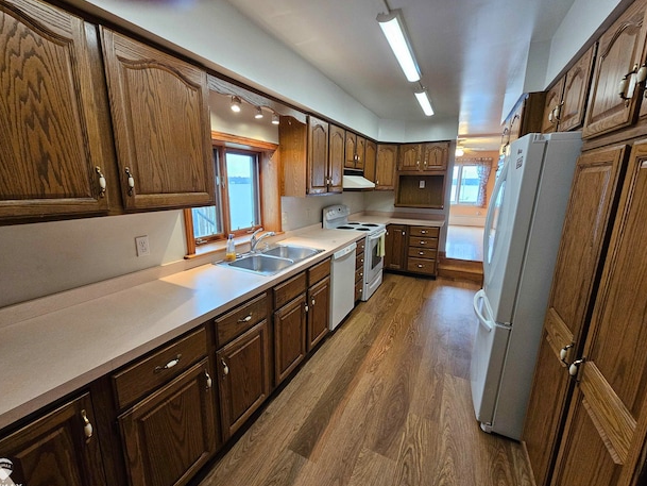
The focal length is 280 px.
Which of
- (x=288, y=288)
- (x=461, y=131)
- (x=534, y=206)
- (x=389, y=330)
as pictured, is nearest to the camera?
(x=534, y=206)

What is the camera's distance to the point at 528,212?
4.71 ft

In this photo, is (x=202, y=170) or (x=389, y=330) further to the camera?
(x=389, y=330)

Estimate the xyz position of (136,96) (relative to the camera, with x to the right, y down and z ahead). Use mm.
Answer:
(-801, -626, 1194)

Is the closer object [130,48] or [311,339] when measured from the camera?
[130,48]

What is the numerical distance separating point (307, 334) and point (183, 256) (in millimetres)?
1119

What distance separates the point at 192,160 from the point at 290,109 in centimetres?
111

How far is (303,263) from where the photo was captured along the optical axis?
6.83 feet

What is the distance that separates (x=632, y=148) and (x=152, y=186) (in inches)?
69.2

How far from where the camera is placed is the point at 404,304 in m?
3.60

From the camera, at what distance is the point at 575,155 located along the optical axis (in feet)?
4.31

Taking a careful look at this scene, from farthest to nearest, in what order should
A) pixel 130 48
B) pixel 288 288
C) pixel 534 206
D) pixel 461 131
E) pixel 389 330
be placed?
1. pixel 461 131
2. pixel 389 330
3. pixel 288 288
4. pixel 534 206
5. pixel 130 48

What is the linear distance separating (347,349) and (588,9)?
2.68 meters

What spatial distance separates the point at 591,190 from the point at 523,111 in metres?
1.59

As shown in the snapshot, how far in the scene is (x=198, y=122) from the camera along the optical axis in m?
1.48

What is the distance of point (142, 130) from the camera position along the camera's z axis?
4.02ft

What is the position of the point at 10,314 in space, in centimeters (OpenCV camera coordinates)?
(-127, 29, 111)

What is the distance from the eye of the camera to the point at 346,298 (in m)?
3.01

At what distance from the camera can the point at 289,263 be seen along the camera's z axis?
2134 millimetres

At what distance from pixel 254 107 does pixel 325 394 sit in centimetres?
225

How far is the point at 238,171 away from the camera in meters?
2.42

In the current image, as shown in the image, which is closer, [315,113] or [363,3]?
[363,3]

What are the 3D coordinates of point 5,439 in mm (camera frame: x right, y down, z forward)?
(-839, 519, 718)
